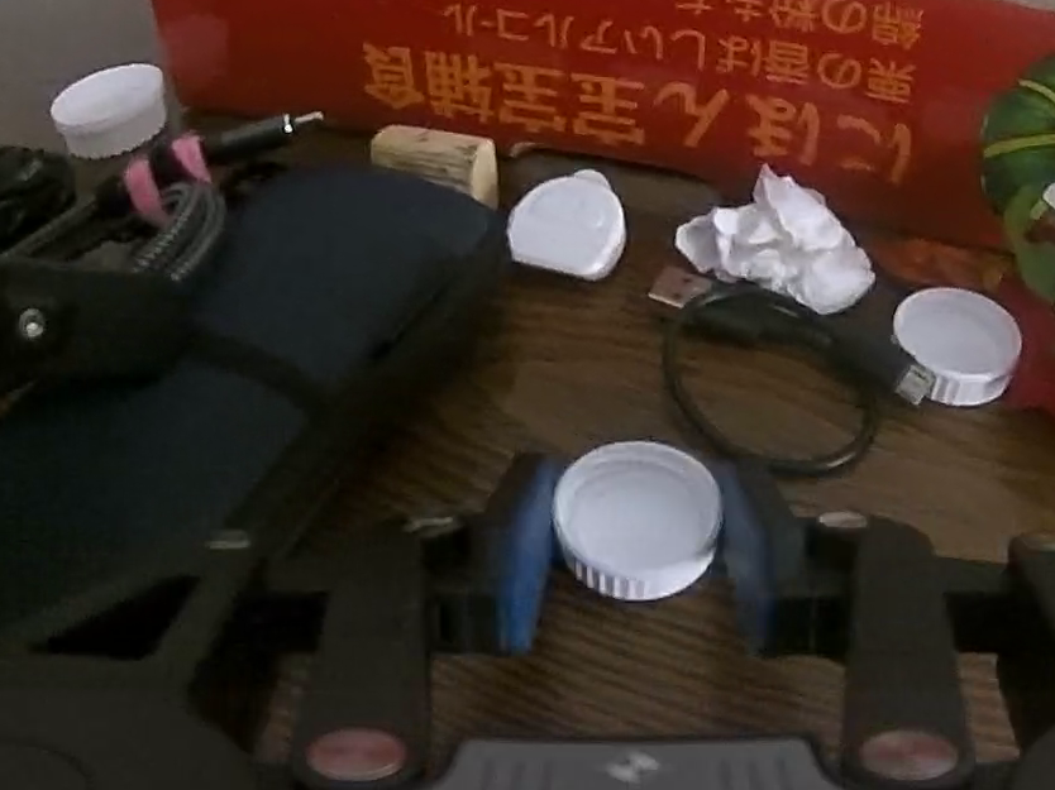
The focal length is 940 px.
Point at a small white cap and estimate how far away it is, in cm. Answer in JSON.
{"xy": [638, 504], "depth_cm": 14.5}
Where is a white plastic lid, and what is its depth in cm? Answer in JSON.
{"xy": [111, 111], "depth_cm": 26.9}
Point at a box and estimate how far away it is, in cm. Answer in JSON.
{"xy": [884, 94], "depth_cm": 21.7}
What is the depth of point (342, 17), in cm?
25.2
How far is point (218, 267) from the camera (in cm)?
18.3
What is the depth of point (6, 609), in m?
0.119
